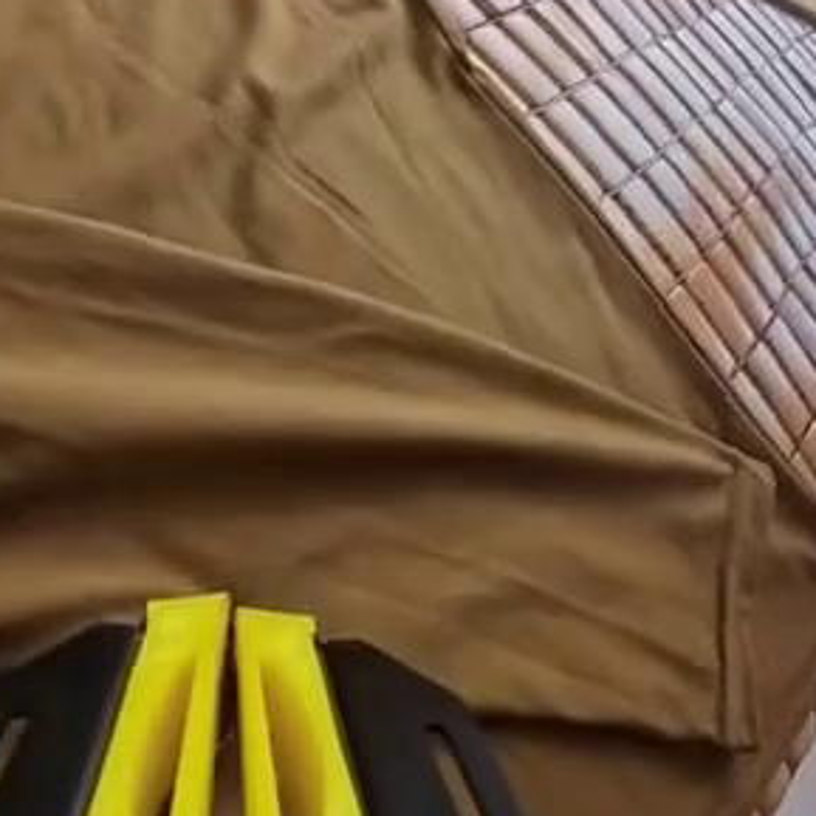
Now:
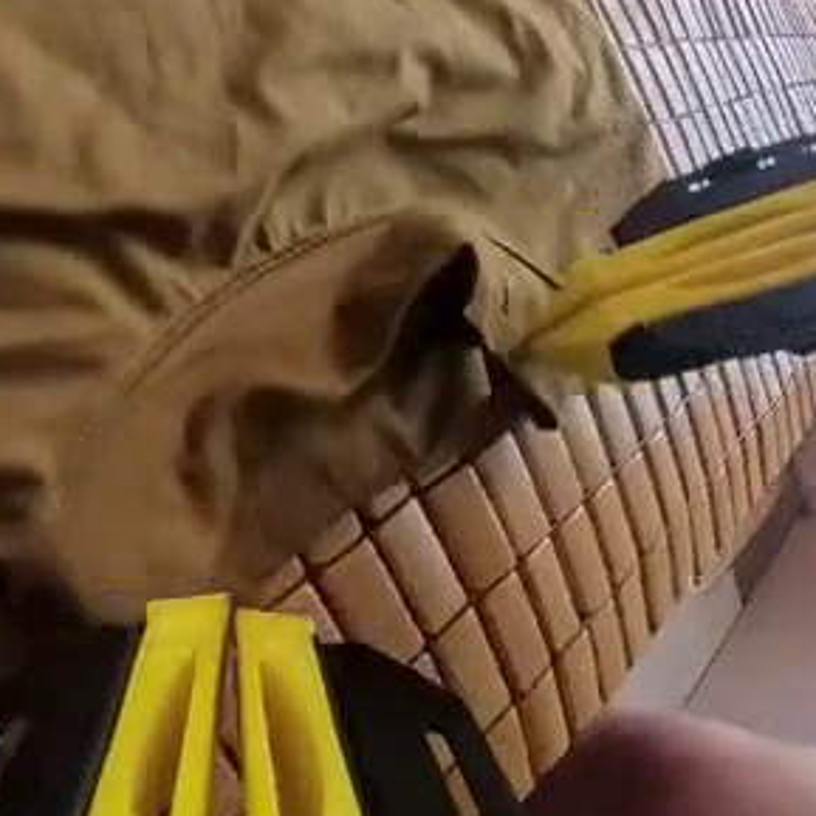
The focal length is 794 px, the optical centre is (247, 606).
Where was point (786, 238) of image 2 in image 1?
moved
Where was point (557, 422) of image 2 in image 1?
hidden
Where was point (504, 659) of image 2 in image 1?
out of view
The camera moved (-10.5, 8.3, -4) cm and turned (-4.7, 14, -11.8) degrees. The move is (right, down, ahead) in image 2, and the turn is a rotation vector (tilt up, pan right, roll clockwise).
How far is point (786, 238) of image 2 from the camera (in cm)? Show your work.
Match in image 1: it moved, so can't triangulate
Estimated depth: about 15.4 cm
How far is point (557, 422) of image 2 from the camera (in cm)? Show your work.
Match in image 1: hidden, so can't triangulate
Estimated depth: about 23.4 cm
